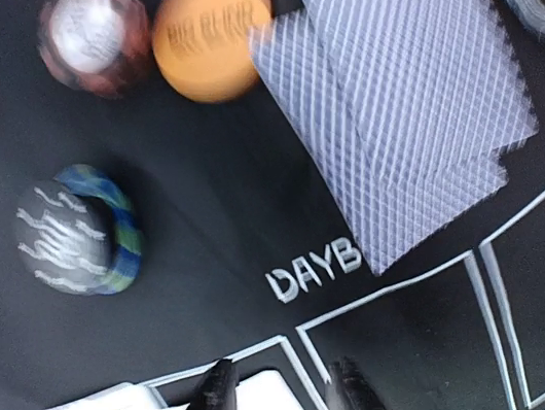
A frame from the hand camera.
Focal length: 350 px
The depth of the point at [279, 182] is 125 millimeters.
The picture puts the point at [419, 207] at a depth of 115 millimeters.
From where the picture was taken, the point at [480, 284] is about 118 millimeters away.
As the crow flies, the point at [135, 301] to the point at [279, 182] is 77 millimeters.
